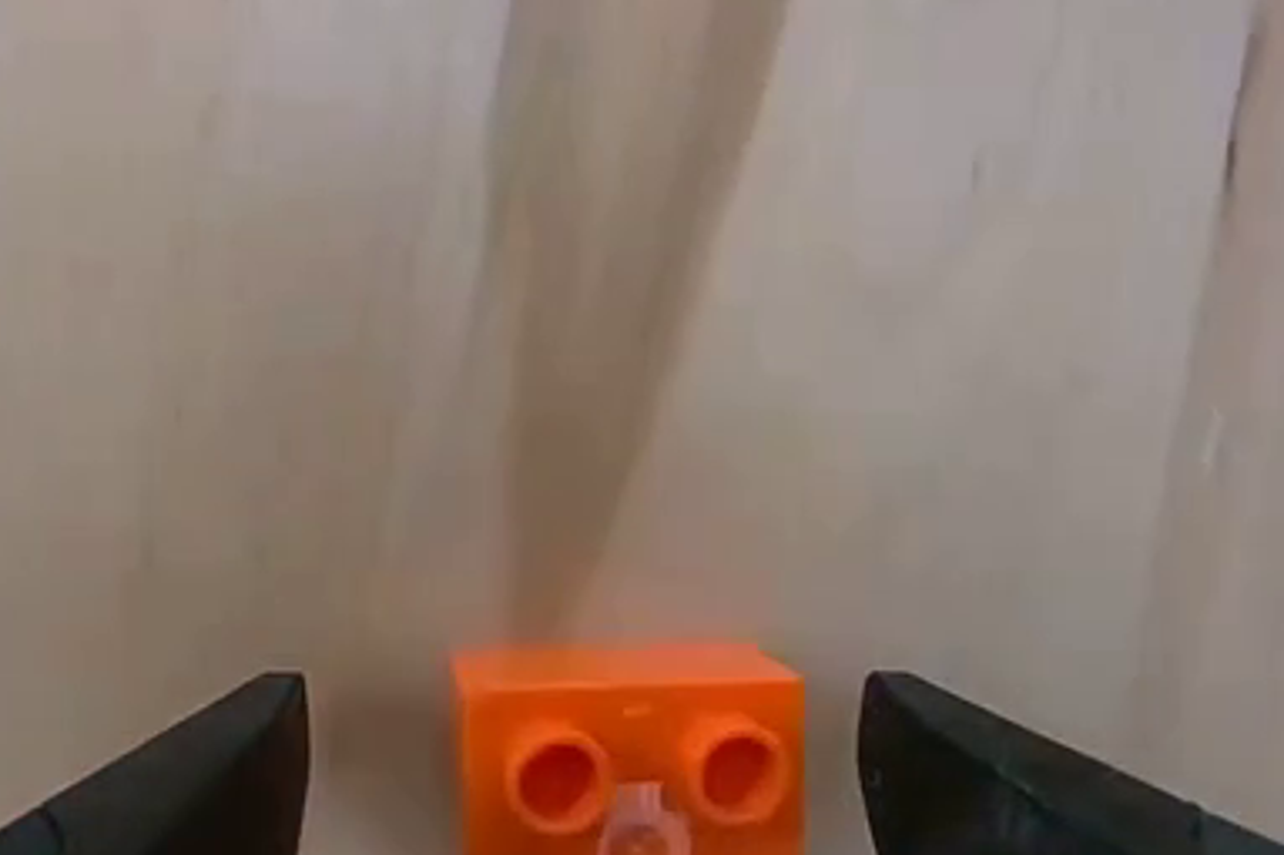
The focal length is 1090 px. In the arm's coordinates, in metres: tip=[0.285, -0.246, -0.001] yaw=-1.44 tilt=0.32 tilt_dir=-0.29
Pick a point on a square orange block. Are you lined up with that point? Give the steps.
Square orange block: pixel (628, 829)
Where the gripper would land: (596, 728)
Offset right in the image ≈ 0.001 m
Offset up in the image ≈ -0.007 m
Image right, in the arm's axes = (cos(yaw), sin(yaw)) = (cos(-1.44), sin(-1.44)) = (0.130, -0.991)
Image up, in the arm's axes = (-sin(yaw), cos(yaw)) = (0.991, 0.130)
Move = offset right × image right + offset up × image up = 0.001 × (0.130, -0.991) + (-0.007) × (0.991, 0.130) = (-0.007, -0.002) m
Goal = tip + move = (0.285, -0.246) + (-0.007, -0.002) = (0.278, -0.248) m
Distance to move = √((-0.007)² + (-0.002)²) = 0.007 m
Lined up (within 0.02 m)? 0.007 < 0.02, so yes
